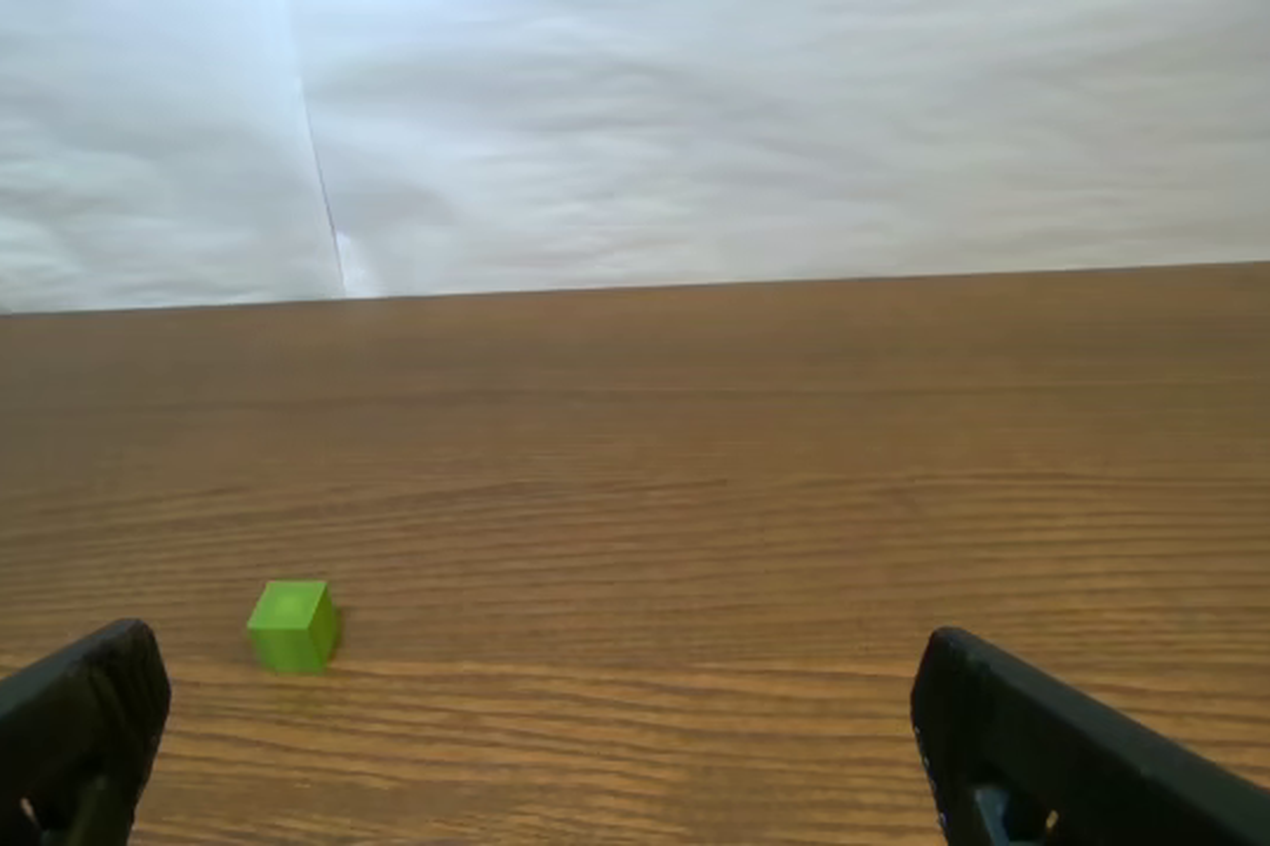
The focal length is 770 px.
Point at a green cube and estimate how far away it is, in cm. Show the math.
Location: (295, 621)
Opposite edges: (248, 626), (337, 626)
Apparent size = 337 - 248 = 89 px
Actual size ~ 3.5 cm
Depth = focal length * actual size / apparent size = 770 * 3.5 / 89 = 30.3 cm
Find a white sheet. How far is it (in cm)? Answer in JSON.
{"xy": [50, 151], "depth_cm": 60.9}
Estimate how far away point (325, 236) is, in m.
0.629
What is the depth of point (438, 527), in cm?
39.1
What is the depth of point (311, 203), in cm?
61.5
